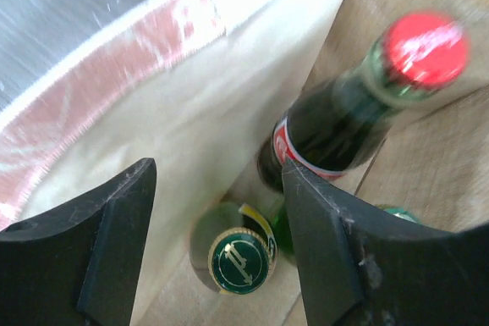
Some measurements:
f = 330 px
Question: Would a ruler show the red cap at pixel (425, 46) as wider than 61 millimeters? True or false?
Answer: False

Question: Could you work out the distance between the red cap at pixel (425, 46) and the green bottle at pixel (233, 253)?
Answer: They're about 105 millimeters apart.

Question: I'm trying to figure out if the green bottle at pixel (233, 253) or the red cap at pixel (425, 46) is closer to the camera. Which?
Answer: That's the red cap.

